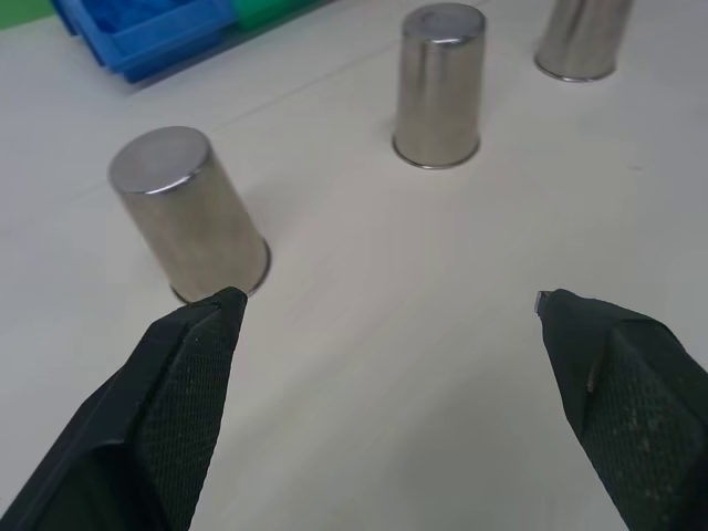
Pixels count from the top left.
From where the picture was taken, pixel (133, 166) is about 0.200 m away.
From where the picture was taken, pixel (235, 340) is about 0.095 m away.
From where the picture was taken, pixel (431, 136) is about 0.282 m away.
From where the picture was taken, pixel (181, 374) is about 0.068 m away.
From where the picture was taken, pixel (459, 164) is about 0.286 m away.
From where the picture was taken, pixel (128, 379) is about 0.063 m away.
